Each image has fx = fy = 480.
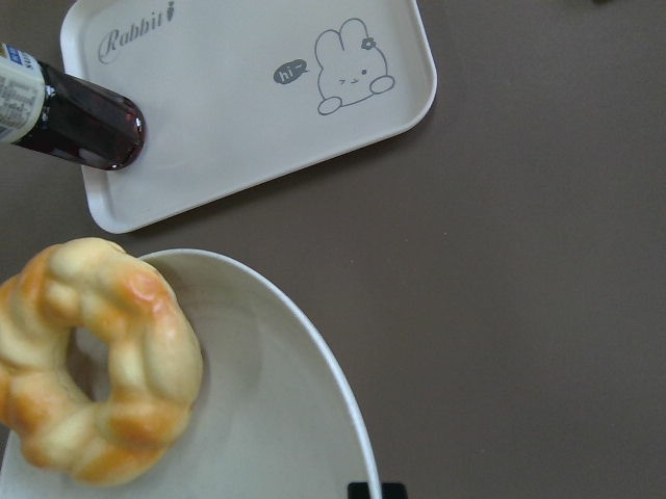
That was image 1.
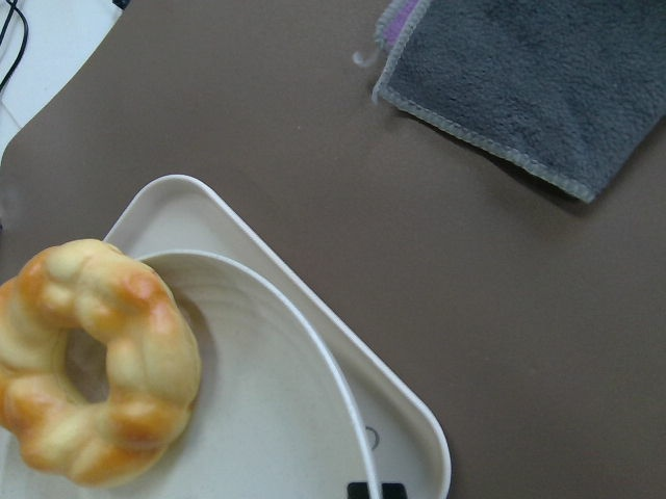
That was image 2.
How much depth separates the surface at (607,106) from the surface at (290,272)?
5.2 centimetres
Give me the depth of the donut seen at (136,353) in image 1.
19.0 centimetres
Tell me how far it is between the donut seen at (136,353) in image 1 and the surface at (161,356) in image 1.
1.2 centimetres
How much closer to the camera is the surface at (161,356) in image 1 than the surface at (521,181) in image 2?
3.1 centimetres
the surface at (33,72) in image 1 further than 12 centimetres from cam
yes
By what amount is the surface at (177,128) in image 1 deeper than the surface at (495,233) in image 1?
6.4 centimetres
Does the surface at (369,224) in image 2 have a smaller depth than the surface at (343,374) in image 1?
yes
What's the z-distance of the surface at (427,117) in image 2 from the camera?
23.0 centimetres
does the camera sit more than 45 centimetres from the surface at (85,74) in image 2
no
